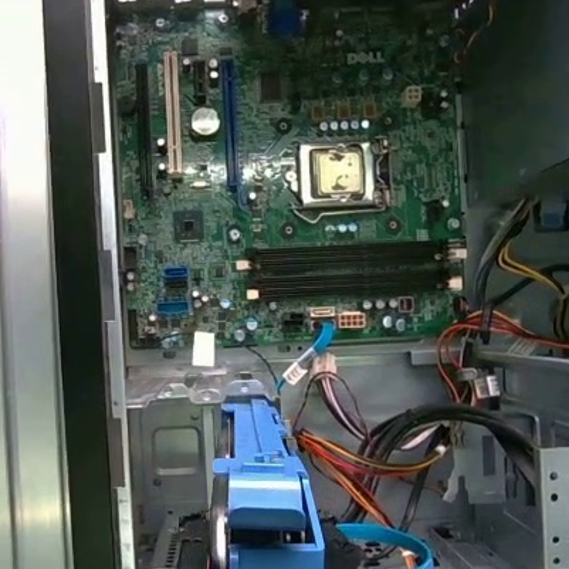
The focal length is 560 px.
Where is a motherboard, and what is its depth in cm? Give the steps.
Pixel: (290, 200)
Edges: (285, 35), (295, 339)
Apparent size = sqrt((295 - 285)^2 + (339 - 35)^2) = 304 px
True size: about 21.8 cm
Depth = focal length * true size / apparent size = 560 * 21.8 / 304 = 40.2 cm
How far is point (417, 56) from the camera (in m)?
0.40
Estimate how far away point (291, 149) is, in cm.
40.1
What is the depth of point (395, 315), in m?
0.40
